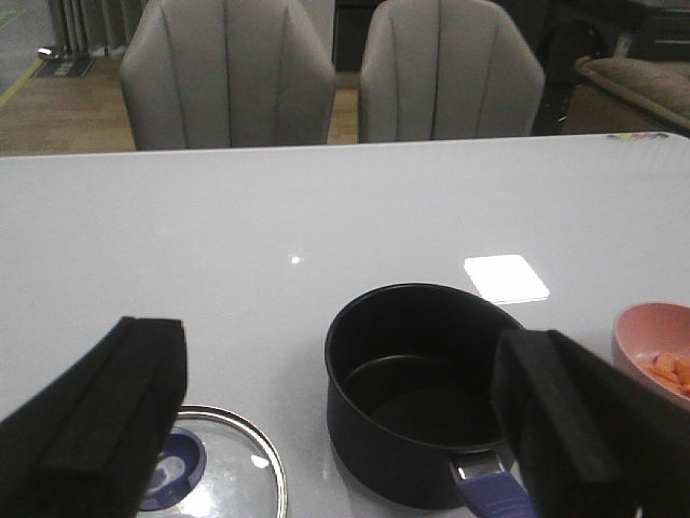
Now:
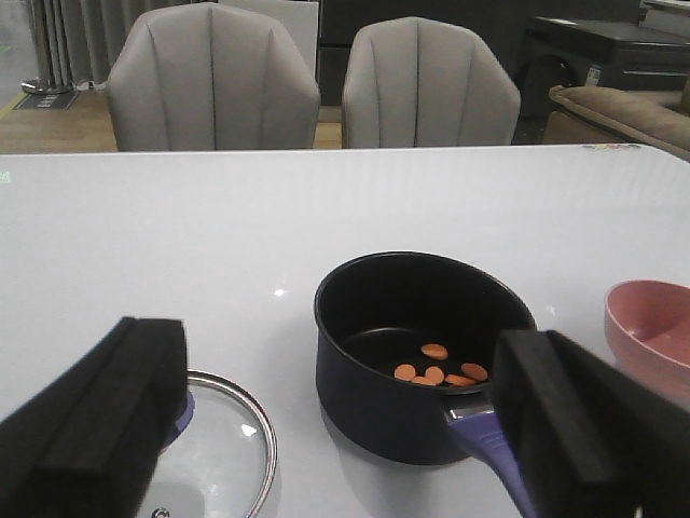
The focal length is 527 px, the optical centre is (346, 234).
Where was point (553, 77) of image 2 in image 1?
[580, 46]
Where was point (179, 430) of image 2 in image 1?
[192, 483]
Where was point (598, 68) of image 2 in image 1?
[628, 37]
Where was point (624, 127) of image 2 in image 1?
[652, 104]
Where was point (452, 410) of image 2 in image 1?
[460, 468]
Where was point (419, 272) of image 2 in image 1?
[431, 304]
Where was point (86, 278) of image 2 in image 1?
[103, 297]
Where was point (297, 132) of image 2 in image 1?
[312, 116]
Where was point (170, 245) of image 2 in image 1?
[185, 258]
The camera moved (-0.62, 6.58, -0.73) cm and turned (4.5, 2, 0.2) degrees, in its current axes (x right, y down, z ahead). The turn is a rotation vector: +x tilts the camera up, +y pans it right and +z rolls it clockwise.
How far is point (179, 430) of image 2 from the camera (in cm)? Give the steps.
Same point in image 1: (192, 483)
Lens distortion: small
Corrected for the turn = (192, 483) rotated by (-4.5, -2, -0.2) degrees = (166, 539)
Shift in y = 539 - 430 = 109 px
Pixels from centre = 539 - 234 = 305 px
Depth = (focal length * move down - pixels from centre * move ahead) / shift = (527 * 6.58 - 305 * (-0.73)) / 109 = (3467.66 - (-222.65)) / 109 = 3690.31 / 109 = 33.9 cm
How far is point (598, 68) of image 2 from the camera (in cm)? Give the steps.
Same point in image 1: (628, 37)
Lens distortion: small
Corrected for the turn = (628, 37) rotated by (-4.5, -2, -0.2) degrees = (597, 85)
Shift in y = 85 - 68 = 17 px
Pixels from centre = 85 - 234 = -149 px
Depth = (focal length * move down - pixels from centre * move ahead) / shift = (527 * 6.58 - (-149) * (-0.73)) / 17 = (3467.66 - 108.77) / 17 = 3358.89 / 17 = 197.6 cm
